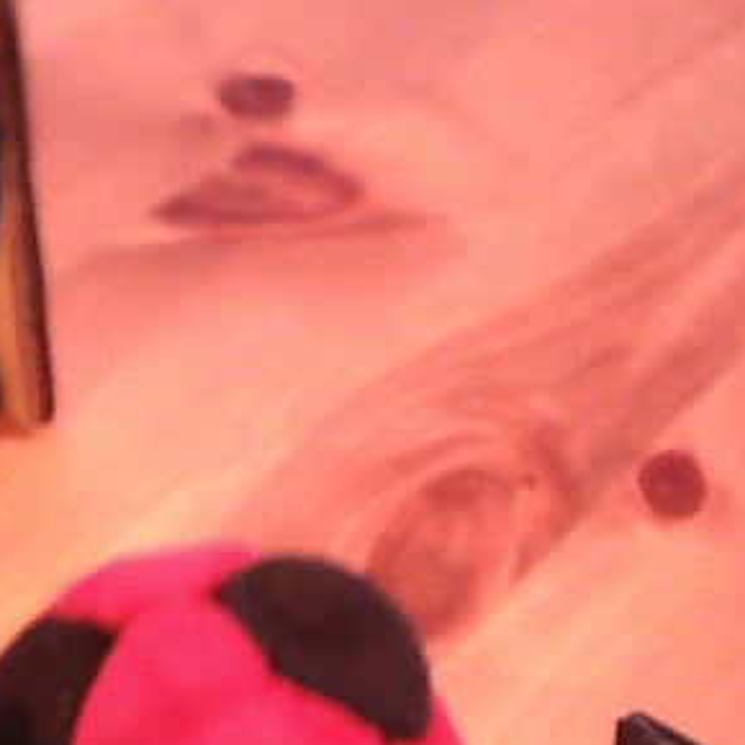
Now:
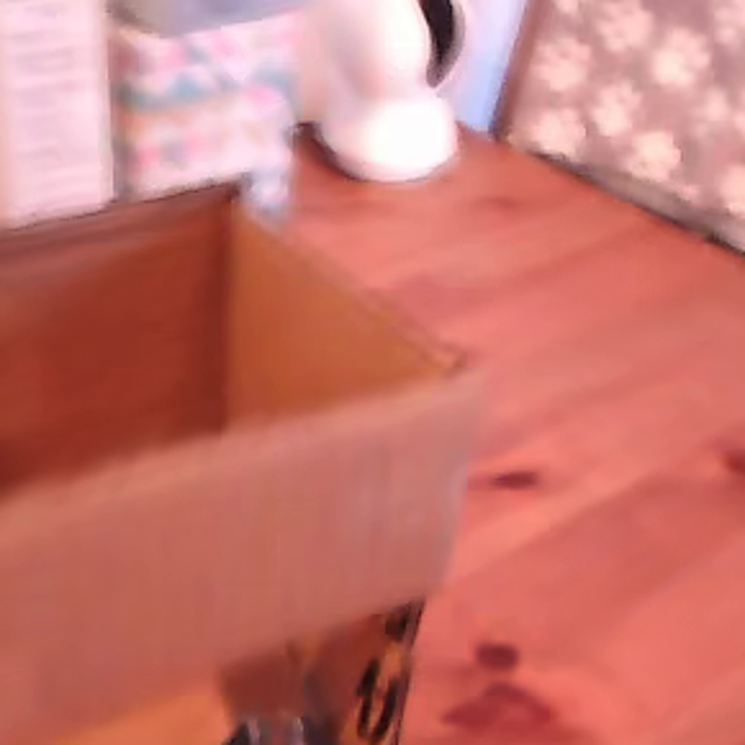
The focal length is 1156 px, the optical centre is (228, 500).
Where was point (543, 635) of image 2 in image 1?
[336, 56]
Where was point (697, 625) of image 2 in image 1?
[603, 17]
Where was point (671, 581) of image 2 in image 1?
out of view
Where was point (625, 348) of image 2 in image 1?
out of view
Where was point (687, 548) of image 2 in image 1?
out of view
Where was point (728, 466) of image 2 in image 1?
out of view
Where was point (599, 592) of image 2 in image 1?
out of view
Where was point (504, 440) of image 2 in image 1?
out of view
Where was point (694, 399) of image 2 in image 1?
out of view
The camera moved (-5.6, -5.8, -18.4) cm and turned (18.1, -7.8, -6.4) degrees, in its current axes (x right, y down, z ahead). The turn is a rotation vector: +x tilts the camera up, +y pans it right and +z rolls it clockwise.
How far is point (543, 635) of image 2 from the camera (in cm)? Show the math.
Match in image 1: (336, 56)
Lens distortion: small
Without the rotation = (336, 56) rotated by (-18.1, 7.8, 6.4) degrees = (514, 458)
Parallax in y = 458 - 635 = -177 px
Pixels from centre = 458 - 500 = -42 px
Depth = (focal length * move down - pixels from centre * move ahead) / parallax = (1156 * (-5.8) - (-42) * (-18.4)) / (-177) = (-6704.8 - 772.8) / (-177) = -7477.6 / (-177) = 42.2 cm
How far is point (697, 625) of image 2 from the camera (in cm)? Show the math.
Match in image 1: (603, 17)
Lens distortion: small
Without the rotation = (603, 17) rotated by (-18.1, 7.8, 6.4) degrees = (784, 444)
Parallax in y = 444 - 625 = -181 px
Pixels from centre = 444 - 500 = -56 px
Depth = (focal length * move down - pixels from centre * move ahead) / parallax = (1156 * (-5.8) - (-56) * (-18.4)) / (-181) = (-6704.8 - 1030.4) / (-181) = -7735.2 / (-181) = 42.7 cm
